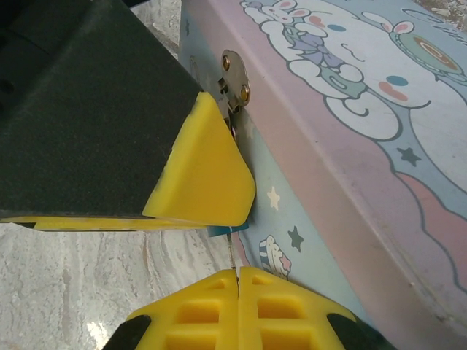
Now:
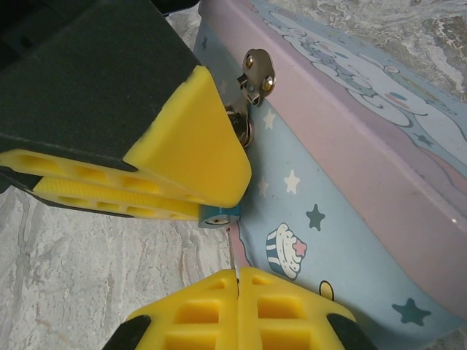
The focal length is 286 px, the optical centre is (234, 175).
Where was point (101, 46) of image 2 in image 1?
moved
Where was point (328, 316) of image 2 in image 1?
on the gripper
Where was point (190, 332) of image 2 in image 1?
on the gripper
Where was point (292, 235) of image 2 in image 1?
moved
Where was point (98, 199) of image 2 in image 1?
moved
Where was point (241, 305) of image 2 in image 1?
on the gripper
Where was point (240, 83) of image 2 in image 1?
moved
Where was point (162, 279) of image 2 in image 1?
[125, 270]
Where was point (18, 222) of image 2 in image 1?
out of view
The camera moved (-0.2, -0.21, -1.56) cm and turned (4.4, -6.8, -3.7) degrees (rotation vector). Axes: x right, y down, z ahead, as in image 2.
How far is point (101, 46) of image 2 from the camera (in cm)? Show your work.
Match in image 1: it moved, so can't triangulate
Depth by eye ~ 6.8 cm
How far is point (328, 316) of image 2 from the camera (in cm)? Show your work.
Match in image 1: it moves with the camera, so can't triangulate
Depth by eye ~ 6.3 cm
